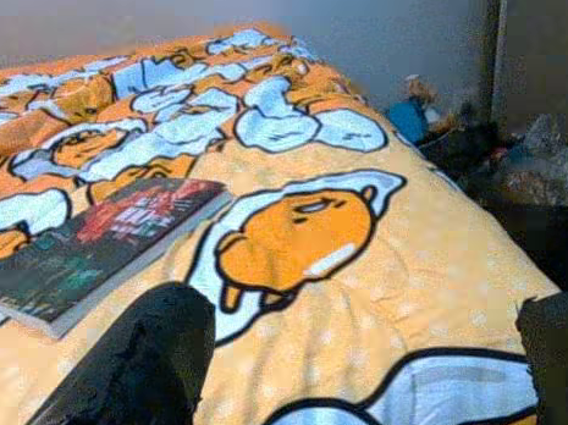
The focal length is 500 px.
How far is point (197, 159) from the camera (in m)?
0.55
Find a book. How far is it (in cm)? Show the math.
Location: (44, 287)
Opposite edges: (3, 314), (216, 182)
Apparent size = sqrt((216 - 3)^2 + (314 - 182)^2) = 251 px
Real size: about 20.0 cm
Depth = focal length * real size / apparent size = 500 * 20.0 / 251 = 39.8 cm
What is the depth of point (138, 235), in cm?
41.5
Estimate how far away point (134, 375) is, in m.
0.07
